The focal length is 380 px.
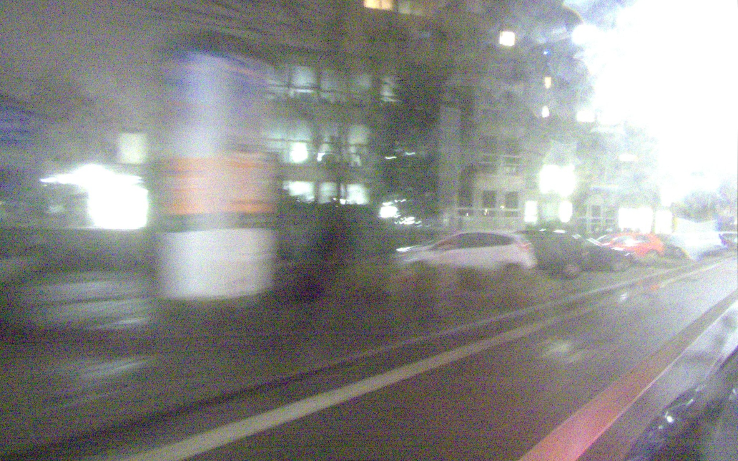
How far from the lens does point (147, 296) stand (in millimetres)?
7195

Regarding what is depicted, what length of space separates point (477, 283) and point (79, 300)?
24.2ft

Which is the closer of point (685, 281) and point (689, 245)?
point (685, 281)

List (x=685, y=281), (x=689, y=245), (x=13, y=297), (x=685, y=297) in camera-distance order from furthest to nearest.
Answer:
1. (x=689, y=245)
2. (x=685, y=281)
3. (x=685, y=297)
4. (x=13, y=297)

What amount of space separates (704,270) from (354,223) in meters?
13.8

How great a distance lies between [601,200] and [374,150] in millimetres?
34162

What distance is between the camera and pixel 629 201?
1769 inches

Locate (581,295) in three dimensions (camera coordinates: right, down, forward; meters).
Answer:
(5.09, 1.56, 8.93)

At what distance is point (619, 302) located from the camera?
806cm

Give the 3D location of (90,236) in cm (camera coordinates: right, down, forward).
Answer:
(-963, 36, 1343)

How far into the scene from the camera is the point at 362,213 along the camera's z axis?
593 inches

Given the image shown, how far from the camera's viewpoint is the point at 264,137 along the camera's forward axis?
6.32 meters

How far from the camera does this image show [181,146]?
5.56m

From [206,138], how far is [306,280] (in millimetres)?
3449

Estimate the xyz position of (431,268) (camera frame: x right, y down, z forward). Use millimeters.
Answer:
(1464, 890, 8336)

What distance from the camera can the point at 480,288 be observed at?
25.0 ft

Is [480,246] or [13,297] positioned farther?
[480,246]

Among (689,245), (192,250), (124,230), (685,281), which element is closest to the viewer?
(192,250)

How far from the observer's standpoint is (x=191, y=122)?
18.7 ft

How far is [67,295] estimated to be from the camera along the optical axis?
23.1 feet

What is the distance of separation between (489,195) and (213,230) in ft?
93.8

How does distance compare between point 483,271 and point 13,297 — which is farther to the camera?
point 483,271

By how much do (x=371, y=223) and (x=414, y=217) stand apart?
2331 millimetres
